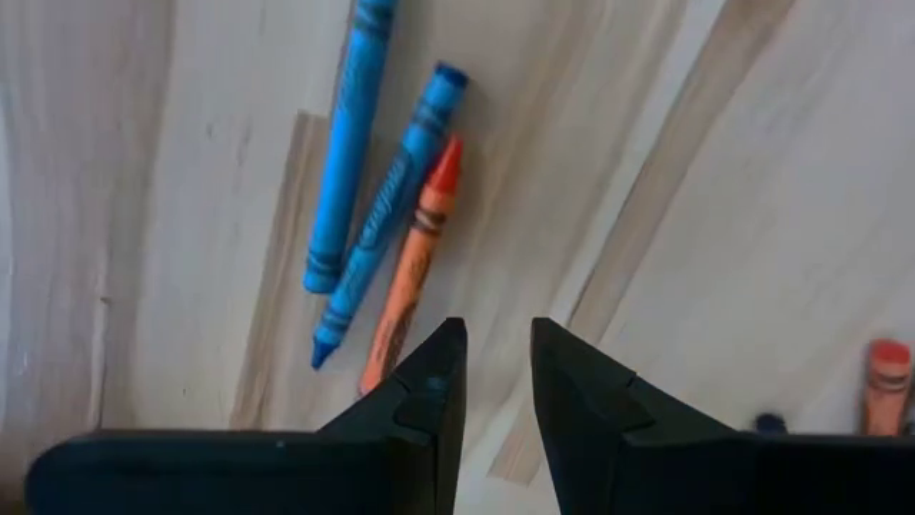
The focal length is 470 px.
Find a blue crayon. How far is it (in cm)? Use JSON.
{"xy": [426, 130], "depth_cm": 11.2}
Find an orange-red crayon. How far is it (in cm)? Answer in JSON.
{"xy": [436, 198], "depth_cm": 11.6}
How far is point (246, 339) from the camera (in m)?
0.139
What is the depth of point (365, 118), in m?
0.111
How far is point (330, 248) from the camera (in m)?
0.121
